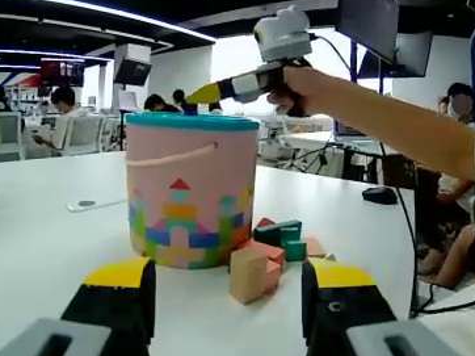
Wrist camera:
Vertical direction in the photo, the orange block seen at x=277, y=259 to the bucket seen at x=190, y=163: up.
For the orange block seen at x=277, y=259 to get to the bucket seen at x=190, y=163, it must be dragged across the image to the left.
